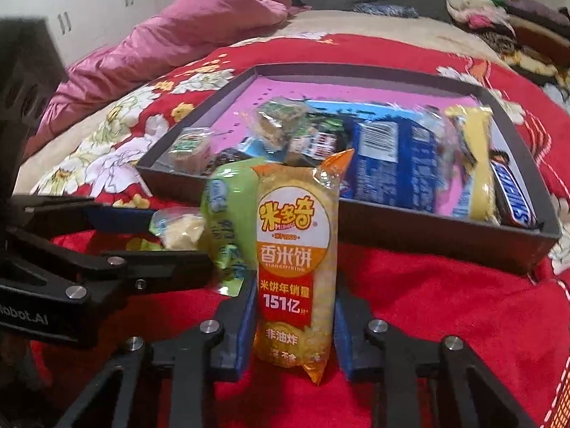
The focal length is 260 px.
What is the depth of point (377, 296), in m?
0.118
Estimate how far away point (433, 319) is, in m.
0.102
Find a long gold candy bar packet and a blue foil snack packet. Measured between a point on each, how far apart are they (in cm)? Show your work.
Long gold candy bar packet: pixel (298, 201), depth ≈ 9.8 cm
Blue foil snack packet: pixel (396, 158), depth ≈ 13.0 cm
Offset in the image plane ≈ 6.0 cm
Depth offset = 13.0 − 9.8 = 3.2 cm
Total distance = √(offset in the image plane² + depth offset²) = √(6.0² + 3.2²) = 6.8 cm
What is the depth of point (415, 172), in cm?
12.9
